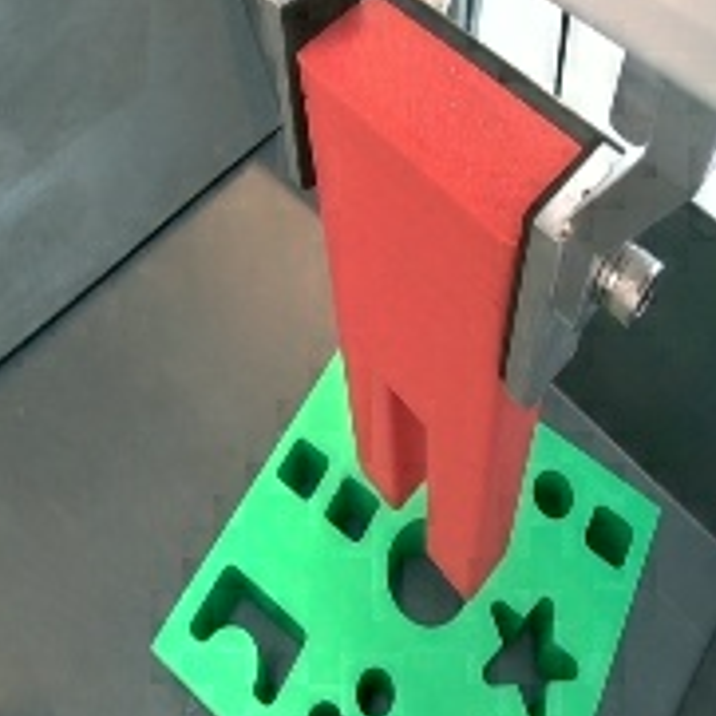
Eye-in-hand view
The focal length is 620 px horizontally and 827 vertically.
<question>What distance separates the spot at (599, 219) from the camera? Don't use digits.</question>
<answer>One hundred two millimetres</answer>
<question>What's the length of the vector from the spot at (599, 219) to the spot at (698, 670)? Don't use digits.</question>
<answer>Three hundred eighty-five millimetres</answer>
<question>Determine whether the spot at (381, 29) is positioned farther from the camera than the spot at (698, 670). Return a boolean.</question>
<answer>False</answer>
